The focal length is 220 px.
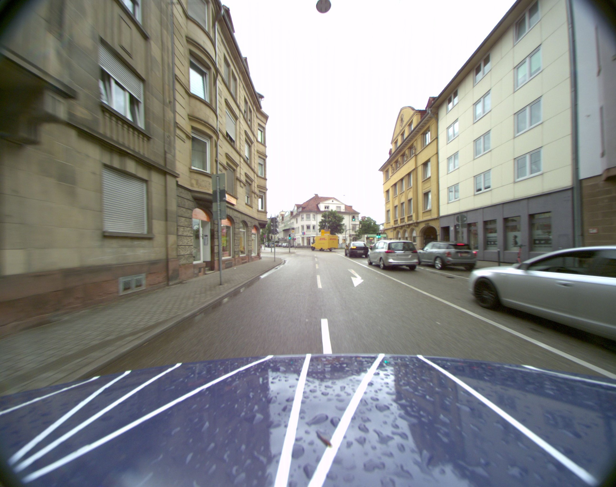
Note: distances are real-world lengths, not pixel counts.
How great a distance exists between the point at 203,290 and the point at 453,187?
20.3 metres

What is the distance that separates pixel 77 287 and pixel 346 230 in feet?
222

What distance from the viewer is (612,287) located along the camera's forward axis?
2.79m

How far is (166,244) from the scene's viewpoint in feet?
25.0

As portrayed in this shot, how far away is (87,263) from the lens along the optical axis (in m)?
5.06

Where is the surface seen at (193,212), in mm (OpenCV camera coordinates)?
(-5247, -1507, 9798)

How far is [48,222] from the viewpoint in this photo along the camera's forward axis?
13.6 feet

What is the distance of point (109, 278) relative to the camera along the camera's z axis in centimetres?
553

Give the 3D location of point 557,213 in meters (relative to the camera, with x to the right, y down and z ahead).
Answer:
(11.78, -1.52, 10.28)

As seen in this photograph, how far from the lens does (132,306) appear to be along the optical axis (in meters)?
5.79

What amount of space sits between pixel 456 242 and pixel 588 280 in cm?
1592

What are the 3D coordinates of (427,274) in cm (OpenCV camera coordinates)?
(603, 145, 1106)

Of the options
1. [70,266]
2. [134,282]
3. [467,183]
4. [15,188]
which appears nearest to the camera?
[15,188]

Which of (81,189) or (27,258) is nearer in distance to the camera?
(27,258)

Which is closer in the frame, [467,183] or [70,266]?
[70,266]

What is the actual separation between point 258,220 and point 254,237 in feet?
5.54

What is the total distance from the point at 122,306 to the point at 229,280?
4255 mm

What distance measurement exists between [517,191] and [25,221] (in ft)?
62.7

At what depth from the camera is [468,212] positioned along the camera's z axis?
1636 cm

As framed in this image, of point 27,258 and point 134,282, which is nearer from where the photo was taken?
point 27,258

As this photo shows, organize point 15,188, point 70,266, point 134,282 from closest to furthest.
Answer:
point 15,188
point 70,266
point 134,282

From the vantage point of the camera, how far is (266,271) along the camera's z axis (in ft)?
42.4

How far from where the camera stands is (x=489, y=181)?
48.5 ft
